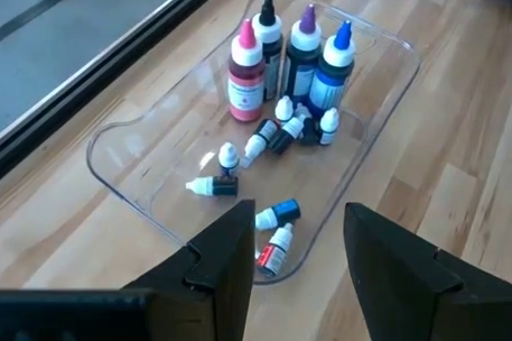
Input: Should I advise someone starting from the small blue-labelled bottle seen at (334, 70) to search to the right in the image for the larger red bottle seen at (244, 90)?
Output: No.
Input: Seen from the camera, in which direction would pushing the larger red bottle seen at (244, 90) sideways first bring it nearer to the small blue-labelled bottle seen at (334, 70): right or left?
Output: Right.
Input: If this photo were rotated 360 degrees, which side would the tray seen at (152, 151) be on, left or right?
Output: Left.
